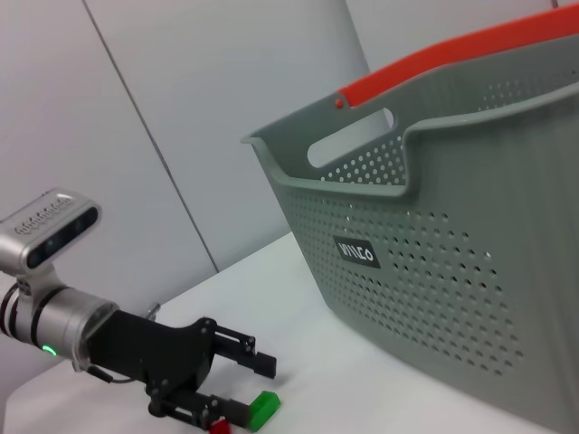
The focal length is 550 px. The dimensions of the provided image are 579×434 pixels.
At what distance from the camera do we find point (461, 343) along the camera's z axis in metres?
0.334

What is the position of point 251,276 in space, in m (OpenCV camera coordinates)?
(-0.058, 0.078, 0.739)

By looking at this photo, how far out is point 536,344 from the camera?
27.9 centimetres

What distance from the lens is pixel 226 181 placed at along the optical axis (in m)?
0.818

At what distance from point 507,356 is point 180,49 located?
619 mm

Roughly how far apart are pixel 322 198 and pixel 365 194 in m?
0.077

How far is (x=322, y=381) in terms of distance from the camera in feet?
1.482

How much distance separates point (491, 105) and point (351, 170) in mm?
153

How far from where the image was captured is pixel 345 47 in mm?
860

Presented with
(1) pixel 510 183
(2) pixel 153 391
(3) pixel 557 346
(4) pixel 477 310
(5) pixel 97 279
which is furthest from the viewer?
(5) pixel 97 279

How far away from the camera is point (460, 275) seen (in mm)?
300

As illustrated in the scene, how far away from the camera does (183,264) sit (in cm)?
81.1

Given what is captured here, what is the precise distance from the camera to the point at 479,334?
0.314 m

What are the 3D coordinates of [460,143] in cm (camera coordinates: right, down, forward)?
(7.3, -3.4, 24.4)

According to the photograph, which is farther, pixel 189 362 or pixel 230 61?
pixel 230 61

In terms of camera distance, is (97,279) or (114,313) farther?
(97,279)

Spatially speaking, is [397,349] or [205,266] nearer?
[397,349]

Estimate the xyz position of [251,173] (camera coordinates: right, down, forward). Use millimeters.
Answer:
(-67, -70, 831)

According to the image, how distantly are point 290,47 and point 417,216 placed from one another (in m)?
0.585

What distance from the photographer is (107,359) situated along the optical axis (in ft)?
1.431

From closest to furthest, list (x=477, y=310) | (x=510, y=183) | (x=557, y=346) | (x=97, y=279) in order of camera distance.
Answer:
(x=510, y=183)
(x=557, y=346)
(x=477, y=310)
(x=97, y=279)

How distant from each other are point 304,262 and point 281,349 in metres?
0.195

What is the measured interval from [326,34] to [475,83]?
13.65 inches
